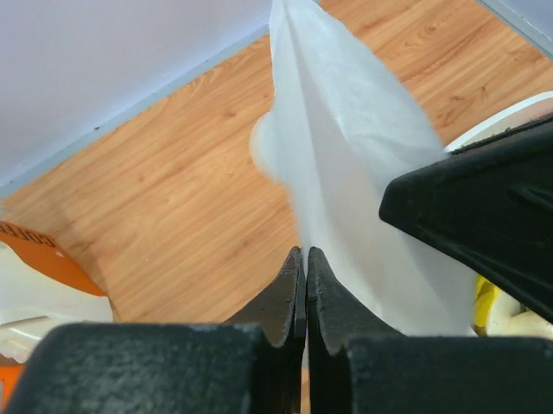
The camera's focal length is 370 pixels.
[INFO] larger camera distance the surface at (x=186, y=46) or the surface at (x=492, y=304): the surface at (x=186, y=46)
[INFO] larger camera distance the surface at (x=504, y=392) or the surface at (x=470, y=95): the surface at (x=470, y=95)
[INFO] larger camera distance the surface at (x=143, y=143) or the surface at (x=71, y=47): the surface at (x=143, y=143)
